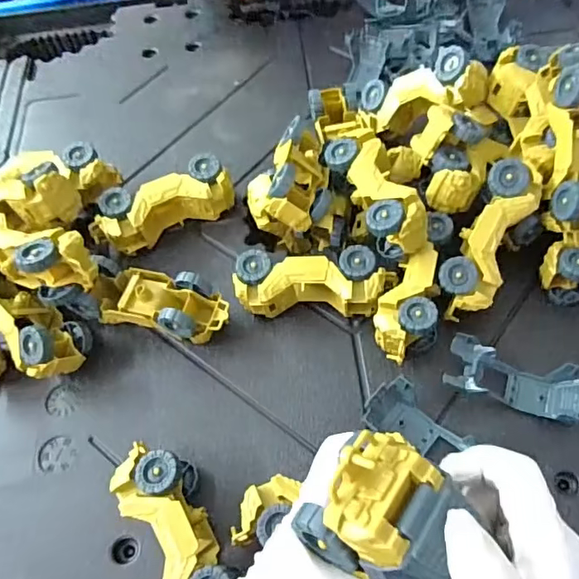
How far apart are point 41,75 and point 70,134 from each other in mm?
157

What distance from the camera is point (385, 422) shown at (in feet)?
1.63

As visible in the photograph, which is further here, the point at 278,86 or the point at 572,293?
the point at 278,86

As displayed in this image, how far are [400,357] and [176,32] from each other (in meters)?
0.67

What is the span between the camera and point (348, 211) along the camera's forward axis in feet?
2.08

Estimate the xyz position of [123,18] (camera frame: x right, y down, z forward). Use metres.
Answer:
(-0.268, -0.444, 0.923)

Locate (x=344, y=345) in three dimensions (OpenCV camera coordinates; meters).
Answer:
(0.063, 0.065, 0.552)

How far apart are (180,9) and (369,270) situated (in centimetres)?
63.5

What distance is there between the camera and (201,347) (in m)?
0.57

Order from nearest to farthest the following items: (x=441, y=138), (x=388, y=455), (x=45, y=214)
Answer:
(x=388, y=455)
(x=441, y=138)
(x=45, y=214)

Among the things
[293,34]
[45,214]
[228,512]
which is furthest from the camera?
[293,34]

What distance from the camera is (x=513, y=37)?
74.0 cm

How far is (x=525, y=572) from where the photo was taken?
212 mm

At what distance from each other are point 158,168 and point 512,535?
62.2 centimetres

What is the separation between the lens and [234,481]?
0.49 meters

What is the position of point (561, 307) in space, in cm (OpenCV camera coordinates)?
(30.2, 2.2, 53.5)

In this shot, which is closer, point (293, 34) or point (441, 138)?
point (441, 138)

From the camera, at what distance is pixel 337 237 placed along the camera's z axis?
609 mm

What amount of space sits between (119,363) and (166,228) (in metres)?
0.18

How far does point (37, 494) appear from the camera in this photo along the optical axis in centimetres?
51.7

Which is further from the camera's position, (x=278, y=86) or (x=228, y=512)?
(x=278, y=86)

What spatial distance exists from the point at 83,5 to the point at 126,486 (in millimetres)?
866

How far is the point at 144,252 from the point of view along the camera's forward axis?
0.65 meters
